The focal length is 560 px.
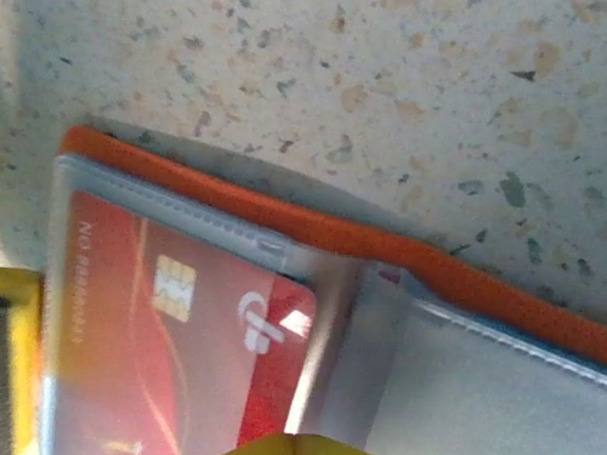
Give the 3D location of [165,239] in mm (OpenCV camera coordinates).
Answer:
(-25, 2, 101)

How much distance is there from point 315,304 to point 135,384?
1.80 inches

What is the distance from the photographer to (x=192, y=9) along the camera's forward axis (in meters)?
0.10

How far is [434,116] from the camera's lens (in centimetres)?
8.5

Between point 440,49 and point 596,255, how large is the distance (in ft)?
0.12

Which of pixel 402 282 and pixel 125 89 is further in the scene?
pixel 125 89

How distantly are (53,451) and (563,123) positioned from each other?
0.13 meters

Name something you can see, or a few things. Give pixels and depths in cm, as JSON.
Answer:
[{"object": "wallet", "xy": [544, 408], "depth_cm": 8.0}, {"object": "card", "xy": [143, 365], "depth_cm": 10.9}]

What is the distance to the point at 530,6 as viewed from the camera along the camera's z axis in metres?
0.08

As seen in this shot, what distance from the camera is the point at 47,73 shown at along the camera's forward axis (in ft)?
0.38

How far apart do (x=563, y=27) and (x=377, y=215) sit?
1.46 inches

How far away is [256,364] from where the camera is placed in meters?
0.10

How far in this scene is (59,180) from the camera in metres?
0.11

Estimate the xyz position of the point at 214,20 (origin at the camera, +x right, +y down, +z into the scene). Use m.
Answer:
(-0.015, -0.035, 0.097)

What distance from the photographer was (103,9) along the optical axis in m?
0.11

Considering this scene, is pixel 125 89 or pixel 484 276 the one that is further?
pixel 125 89

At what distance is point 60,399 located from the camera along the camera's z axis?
0.12m
